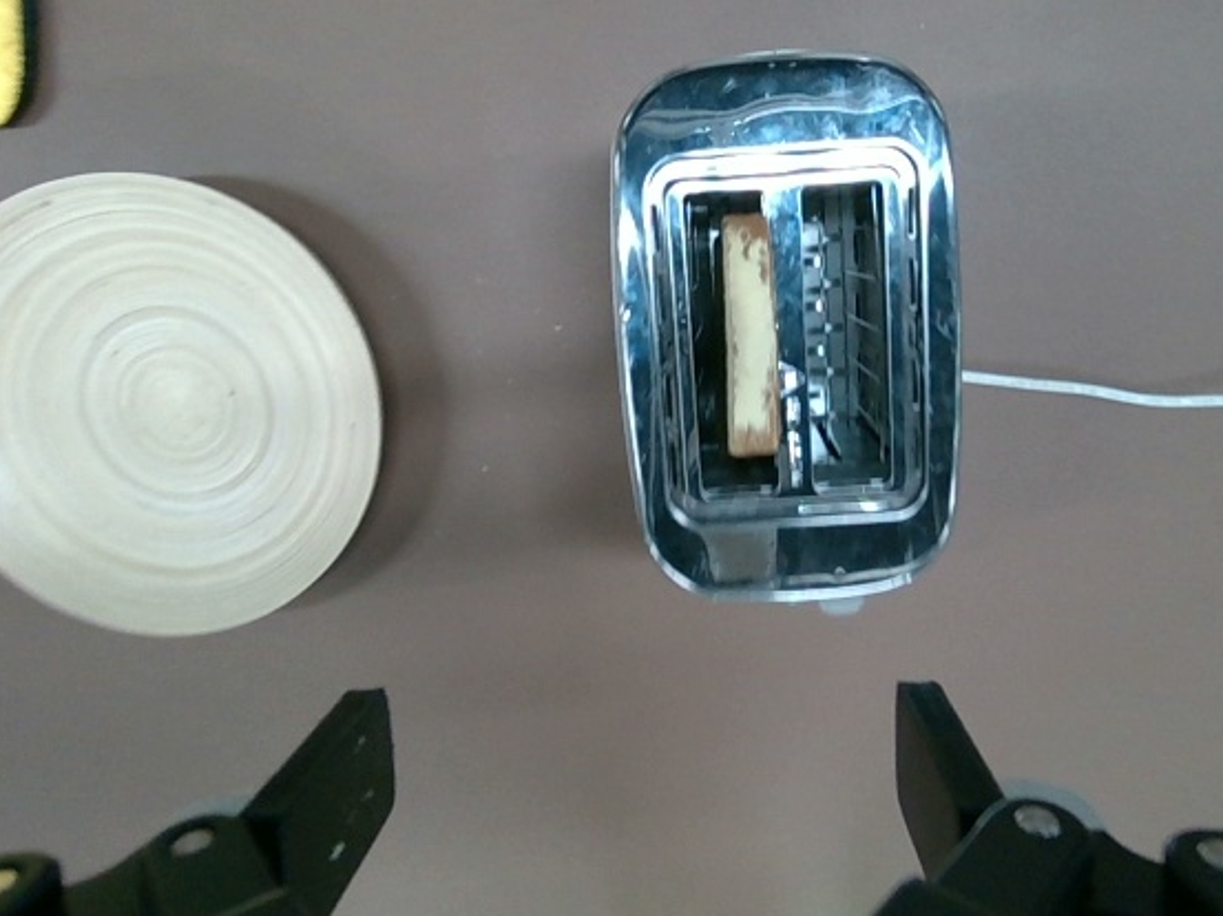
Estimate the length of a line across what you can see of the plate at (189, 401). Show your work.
Real span ≈ 30.0 cm
Edges: (185, 182), (185, 633)
Span in the image = 633 - 182 = 451 px
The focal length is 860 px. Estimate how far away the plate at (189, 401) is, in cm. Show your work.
Depth = focal length × real span / span in the image = 860 × 30.0 / 451 = 57.2 cm
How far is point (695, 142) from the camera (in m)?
0.369
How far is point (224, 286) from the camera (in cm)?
54.9
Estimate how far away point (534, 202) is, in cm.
55.6
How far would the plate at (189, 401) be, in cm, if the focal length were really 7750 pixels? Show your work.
Depth = focal length × real span / span in the image = 7750 × 30.0 / 451 = 515.5 cm
